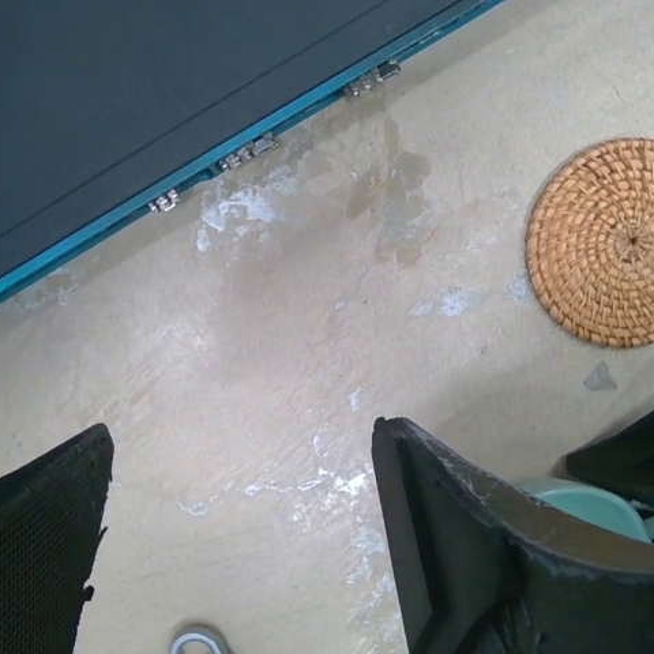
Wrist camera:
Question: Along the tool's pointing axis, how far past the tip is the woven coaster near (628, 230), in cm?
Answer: Around 15.9 centimetres

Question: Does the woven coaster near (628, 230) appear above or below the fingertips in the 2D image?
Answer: Above

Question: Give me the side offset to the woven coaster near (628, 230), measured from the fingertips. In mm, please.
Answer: Right by 186 millimetres

